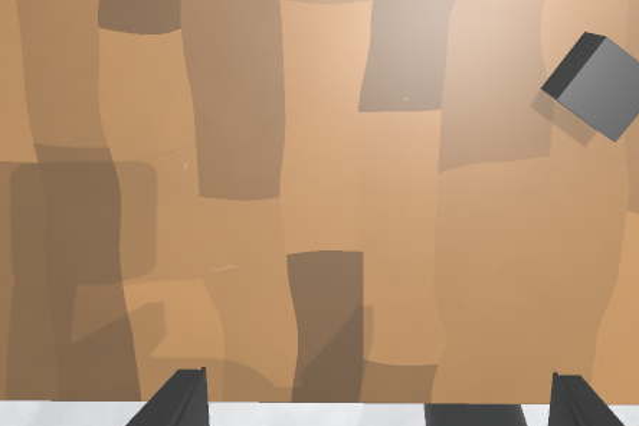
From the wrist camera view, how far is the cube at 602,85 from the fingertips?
Approx. 18.6 centimeters.

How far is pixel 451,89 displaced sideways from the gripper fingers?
3.2 centimeters to the right.

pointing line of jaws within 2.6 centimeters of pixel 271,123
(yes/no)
No.

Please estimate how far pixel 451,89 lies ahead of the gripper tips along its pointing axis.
Approx. 18.9 centimeters.

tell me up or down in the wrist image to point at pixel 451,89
Up.

